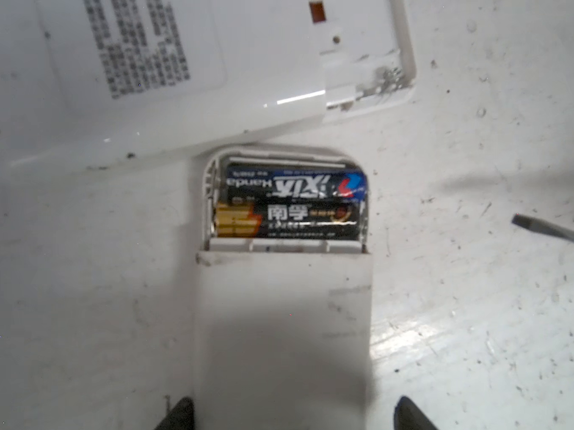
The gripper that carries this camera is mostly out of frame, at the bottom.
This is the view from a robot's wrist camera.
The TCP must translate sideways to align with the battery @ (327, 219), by 11 mm right.
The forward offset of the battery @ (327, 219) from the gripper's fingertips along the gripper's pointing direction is 20 mm.
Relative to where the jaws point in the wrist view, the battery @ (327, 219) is 56 mm up.
